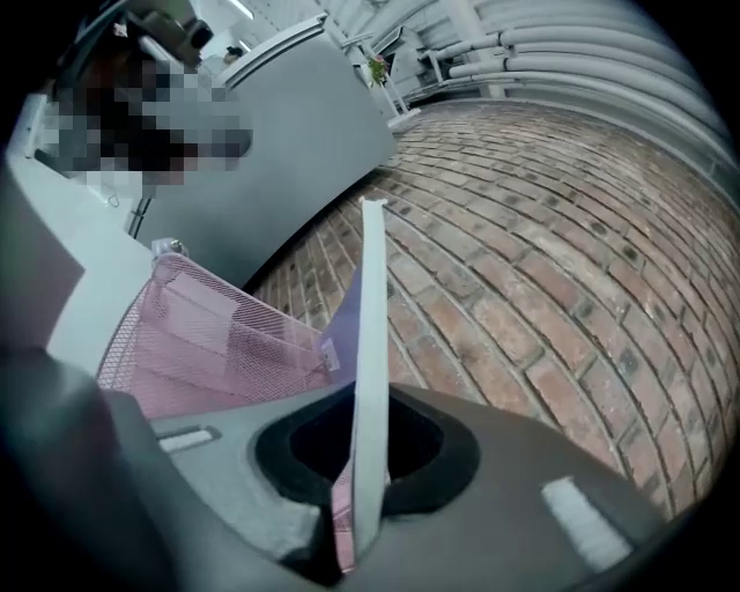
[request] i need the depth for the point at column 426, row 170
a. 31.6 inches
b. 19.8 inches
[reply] b
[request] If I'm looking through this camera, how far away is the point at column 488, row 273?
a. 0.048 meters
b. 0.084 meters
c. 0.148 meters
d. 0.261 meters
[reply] d
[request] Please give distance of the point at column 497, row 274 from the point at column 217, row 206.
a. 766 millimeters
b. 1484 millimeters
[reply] a
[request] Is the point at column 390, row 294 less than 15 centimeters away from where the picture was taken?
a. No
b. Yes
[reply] a
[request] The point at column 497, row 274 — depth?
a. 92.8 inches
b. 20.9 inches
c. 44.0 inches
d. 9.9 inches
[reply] d
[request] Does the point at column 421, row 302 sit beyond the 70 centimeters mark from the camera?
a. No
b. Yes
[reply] a
